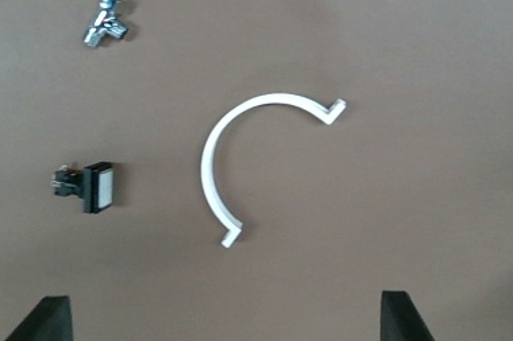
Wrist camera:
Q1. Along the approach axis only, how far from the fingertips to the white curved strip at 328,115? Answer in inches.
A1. Still 14.8 in.

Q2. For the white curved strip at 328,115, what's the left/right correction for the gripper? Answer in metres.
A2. 0.078 m right, approximately.

